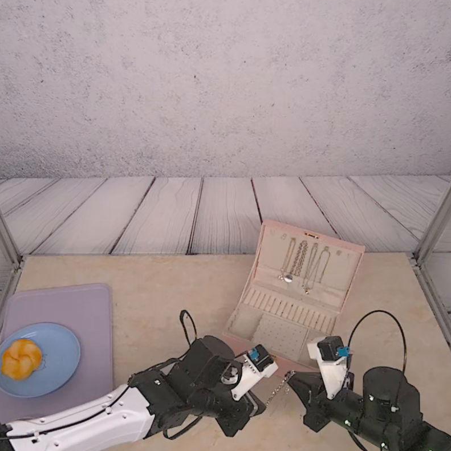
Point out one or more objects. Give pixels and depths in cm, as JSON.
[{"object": "thin silver necklace", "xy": [326, 254], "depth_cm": 96.1}, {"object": "chunky silver chain necklace", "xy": [297, 265], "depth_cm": 100.9}, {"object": "purple mat", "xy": [92, 321], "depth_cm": 107.7}, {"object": "yellow bread bun", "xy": [20, 360], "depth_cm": 97.8}, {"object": "blue plate", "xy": [60, 346], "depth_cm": 102.6}]
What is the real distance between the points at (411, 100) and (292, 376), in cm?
66.3
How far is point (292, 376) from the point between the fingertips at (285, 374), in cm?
2.0
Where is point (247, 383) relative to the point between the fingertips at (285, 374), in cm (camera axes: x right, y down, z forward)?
-7.4, 0.2, -5.7
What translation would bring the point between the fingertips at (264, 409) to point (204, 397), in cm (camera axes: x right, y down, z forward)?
-11.1, -5.1, -11.1
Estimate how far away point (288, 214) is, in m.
1.164
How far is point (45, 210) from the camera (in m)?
1.156
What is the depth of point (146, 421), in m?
0.554
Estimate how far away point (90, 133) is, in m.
0.992
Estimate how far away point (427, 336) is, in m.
1.069
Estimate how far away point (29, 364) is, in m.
0.972
